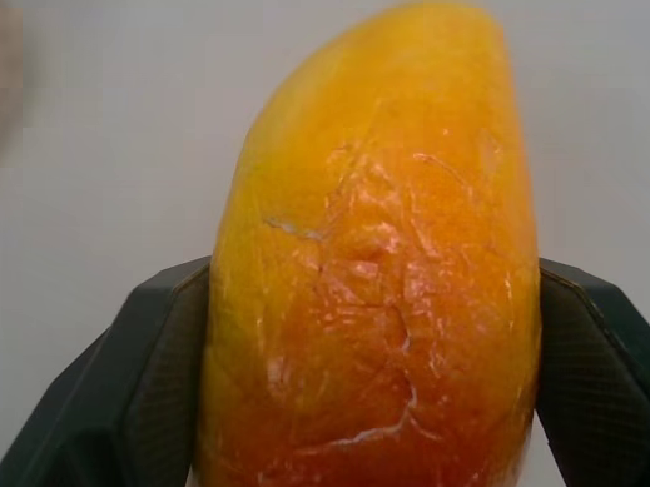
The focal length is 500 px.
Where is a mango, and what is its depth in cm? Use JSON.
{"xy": [375, 291], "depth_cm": 6.4}
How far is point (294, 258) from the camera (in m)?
0.068
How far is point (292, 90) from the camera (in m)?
0.080
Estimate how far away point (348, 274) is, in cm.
6.5
